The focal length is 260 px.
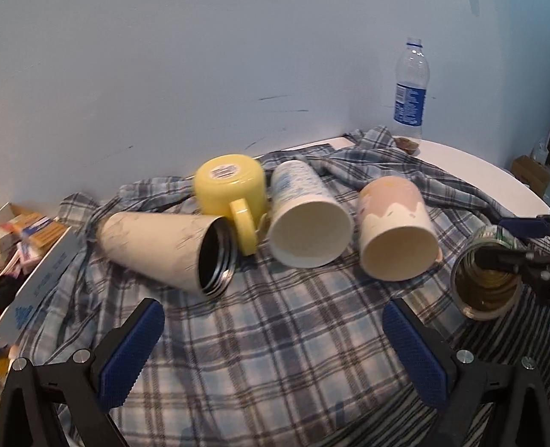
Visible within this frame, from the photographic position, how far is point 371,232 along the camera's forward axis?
0.770ft

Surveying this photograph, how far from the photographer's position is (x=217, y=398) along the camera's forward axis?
0.18 m

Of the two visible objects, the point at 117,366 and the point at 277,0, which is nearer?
the point at 117,366

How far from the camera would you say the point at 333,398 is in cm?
18.0

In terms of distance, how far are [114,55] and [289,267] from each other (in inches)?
15.87

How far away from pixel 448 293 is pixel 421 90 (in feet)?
1.20

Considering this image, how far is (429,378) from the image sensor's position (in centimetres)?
6.4

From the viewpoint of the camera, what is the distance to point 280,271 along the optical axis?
29.0 cm

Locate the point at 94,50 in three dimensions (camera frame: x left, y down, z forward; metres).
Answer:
(0.274, -0.263, 0.260)

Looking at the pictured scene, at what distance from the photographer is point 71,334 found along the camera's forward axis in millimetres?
199

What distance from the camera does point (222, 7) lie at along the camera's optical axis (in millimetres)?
306

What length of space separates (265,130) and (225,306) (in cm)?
34.4

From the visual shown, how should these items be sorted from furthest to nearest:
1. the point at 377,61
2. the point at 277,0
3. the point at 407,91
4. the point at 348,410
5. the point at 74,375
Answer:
1. the point at 377,61
2. the point at 407,91
3. the point at 277,0
4. the point at 348,410
5. the point at 74,375

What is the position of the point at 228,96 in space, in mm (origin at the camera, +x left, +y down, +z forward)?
(81, -218, 410)

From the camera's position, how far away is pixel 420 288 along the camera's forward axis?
25.2 cm

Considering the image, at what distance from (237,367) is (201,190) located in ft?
0.60

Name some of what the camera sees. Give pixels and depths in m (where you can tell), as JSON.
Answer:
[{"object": "blue-patterned white cup", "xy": [304, 217], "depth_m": 0.255}, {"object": "yellow mug", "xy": [232, 196], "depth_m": 0.272}, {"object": "beige tumbler", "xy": [168, 252], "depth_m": 0.229}, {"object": "clear water bottle", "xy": [411, 94]}, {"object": "pink mug", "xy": [396, 230], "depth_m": 0.218}, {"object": "white round table", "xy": [488, 175], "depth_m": 0.421}]

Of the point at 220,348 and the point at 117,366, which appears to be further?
the point at 220,348
